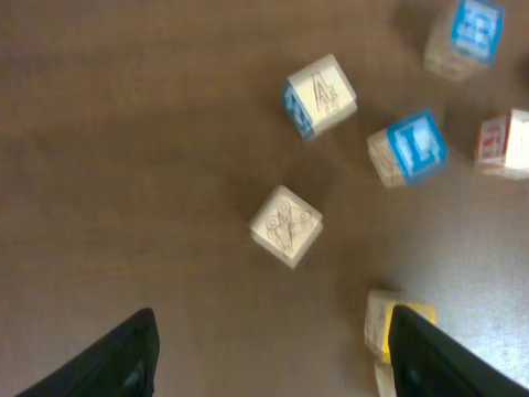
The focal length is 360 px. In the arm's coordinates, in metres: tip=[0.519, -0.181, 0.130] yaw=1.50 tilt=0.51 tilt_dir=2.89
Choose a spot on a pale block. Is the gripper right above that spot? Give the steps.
Pale block: at (516, 136)
Going straight down, the gripper lands at: (253, 260)
Error right in the image ≈ 0.159 m
Error up in the image ≈ 0.080 m
Image right, in the arm's axes = (cos(yaw), sin(yaw)) = (cos(1.50), sin(1.50)) = (0.071, 0.997)
Image up, in the arm's axes = (-sin(yaw), cos(yaw)) = (-0.997, 0.071)
Move = error right * image right + error up * image up = 0.159 * (0.071, 0.997) + 0.080 * (-0.997, 0.071) = (-0.068, 0.164) m
Goal = tip + move = (0.519, -0.181) + (-0.068, 0.164) = (0.451, -0.017) m
Distance to move = sqrt((-0.068)^2 + 0.164^2) = 0.178 m
Lined up (within 0.02 m)? 0.178 >= 0.02, so no
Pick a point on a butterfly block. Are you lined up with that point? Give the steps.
Butterfly block: at (317, 94)
Going straight down, the gripper lands at: (253, 260)
Error right in the image ≈ 0.034 m
Error up in the image ≈ 0.100 m
Image right, in the arm's axes = (cos(yaw), sin(yaw)) = (cos(1.50), sin(1.50)) = (0.071, 0.997)
Image up, in the arm's axes = (-sin(yaw), cos(yaw)) = (-0.997, 0.071)
Move = error right * image right + error up * image up = 0.034 * (0.071, 0.997) + 0.100 * (-0.997, 0.071) = (-0.097, 0.041) m
Goal = tip + move = (0.519, -0.181) + (-0.097, 0.041) = (0.422, -0.140) m
Distance to move = sqrt((-0.097)^2 + 0.041^2) = 0.105 m
Lined up (within 0.02 m)? 0.105 >= 0.02, so no
